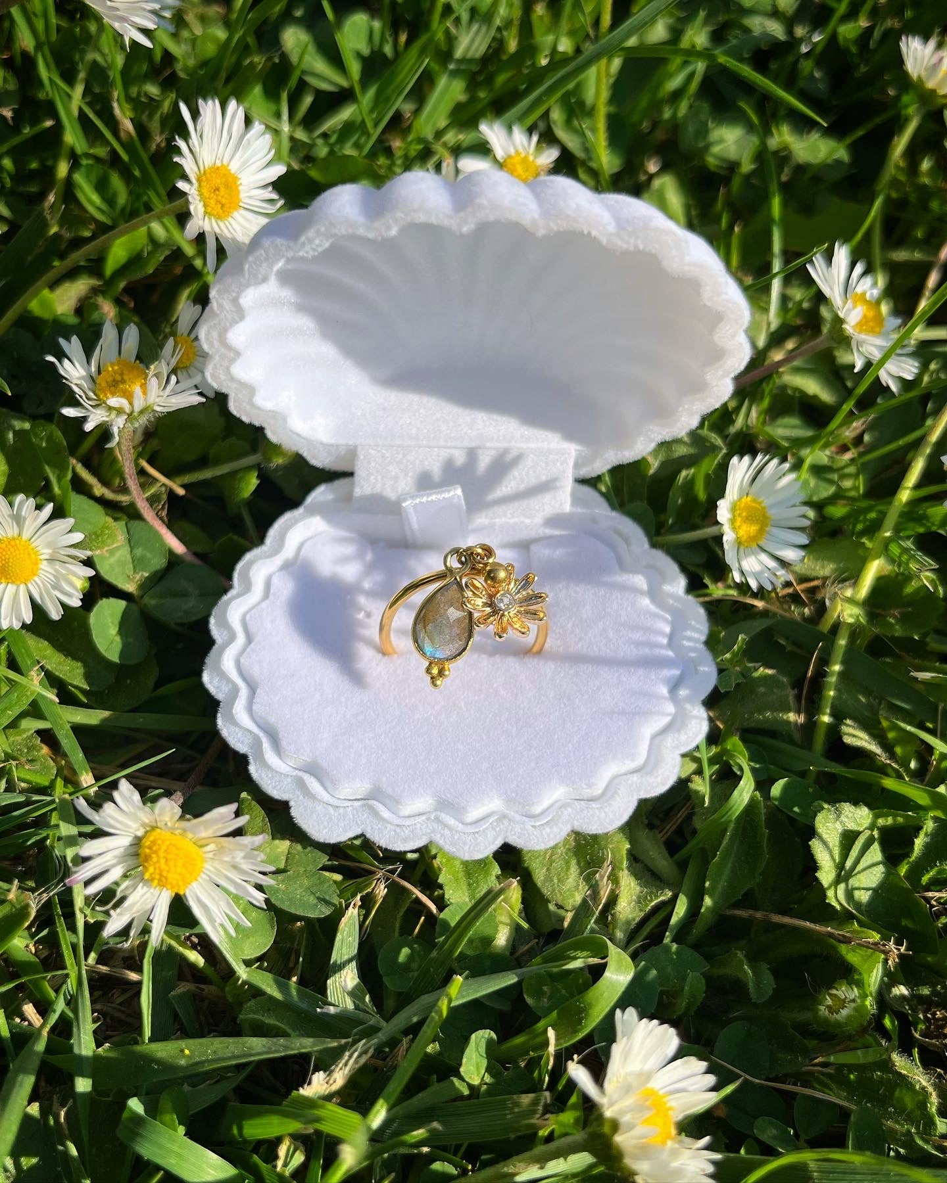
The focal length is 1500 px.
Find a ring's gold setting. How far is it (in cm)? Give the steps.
Location: (467, 608)
Opposite edges: (379, 637), (544, 591)
Apparent span = sqrt((544 - 379)^2 + (637 - 591)^2) = 171 px
True span: about 1.9 cm
Depth = focal length * true span / apparent span = 1500 * 1.9 / 171 = 16.7 cm
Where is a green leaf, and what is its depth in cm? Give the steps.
Location: (193, 1059)
Opposite edges: (51, 1061), (344, 1042)
Apparent span = sqrt((344 - 51)^2 + (1061 - 1042)^2) = 294 px
True span: about 3.0 cm
Depth = focal length * true span / apparent span = 1500 * 3.0 / 294 = 15.3 cm
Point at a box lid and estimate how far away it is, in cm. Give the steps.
Location: (475, 321)
Opposite edges: (205, 321), (745, 321)
Apparent span = 745 - 205 = 540 px
True span: about 6.1 cm
Depth = focal length * true span / apparent span = 1500 * 6.1 / 540 = 16.9 cm
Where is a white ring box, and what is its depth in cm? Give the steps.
Location: (452, 459)
Opposite edges: (448, 847), (485, 175)
Apparent span = sqrt((485 - 448)^2 + (847 - 175)^2) = 673 px
True span: about 7.7 cm
Depth = focal length * true span / apparent span = 1500 * 7.7 / 673 = 17.2 cm
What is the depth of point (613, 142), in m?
0.207
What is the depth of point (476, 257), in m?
0.166
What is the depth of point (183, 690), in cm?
18.2
